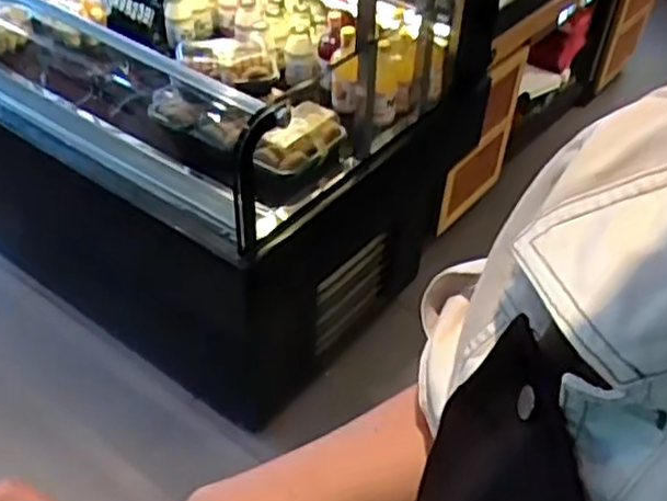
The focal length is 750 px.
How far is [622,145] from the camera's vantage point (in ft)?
0.880

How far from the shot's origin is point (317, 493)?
41.0 centimetres

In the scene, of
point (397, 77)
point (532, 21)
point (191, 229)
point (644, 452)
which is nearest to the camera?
point (644, 452)

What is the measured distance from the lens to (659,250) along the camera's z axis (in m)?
0.212

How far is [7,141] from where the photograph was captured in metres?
1.553

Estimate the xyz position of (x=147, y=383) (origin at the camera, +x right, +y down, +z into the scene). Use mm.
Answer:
(-431, 307, 1715)

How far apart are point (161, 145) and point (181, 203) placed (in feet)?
0.652

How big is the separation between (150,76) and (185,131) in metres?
0.134

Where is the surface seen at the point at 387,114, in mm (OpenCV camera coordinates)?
(103, -261, 1473)

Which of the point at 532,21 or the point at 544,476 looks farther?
the point at 532,21

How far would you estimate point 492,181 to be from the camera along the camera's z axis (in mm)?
2420

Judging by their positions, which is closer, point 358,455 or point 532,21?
point 358,455

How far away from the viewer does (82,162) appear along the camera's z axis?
1.377 meters

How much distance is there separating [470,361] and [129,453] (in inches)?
58.48

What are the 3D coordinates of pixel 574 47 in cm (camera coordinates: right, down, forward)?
(81.6, -68.5, 261.1)

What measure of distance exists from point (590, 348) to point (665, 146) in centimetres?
8.7

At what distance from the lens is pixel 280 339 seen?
1.570 meters

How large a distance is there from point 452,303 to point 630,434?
209 millimetres

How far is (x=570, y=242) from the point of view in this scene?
24.3cm

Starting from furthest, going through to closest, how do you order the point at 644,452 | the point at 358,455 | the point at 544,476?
the point at 358,455
the point at 544,476
the point at 644,452

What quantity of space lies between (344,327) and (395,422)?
133.2 centimetres

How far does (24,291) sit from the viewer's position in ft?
6.524

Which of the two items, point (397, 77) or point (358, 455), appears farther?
point (397, 77)
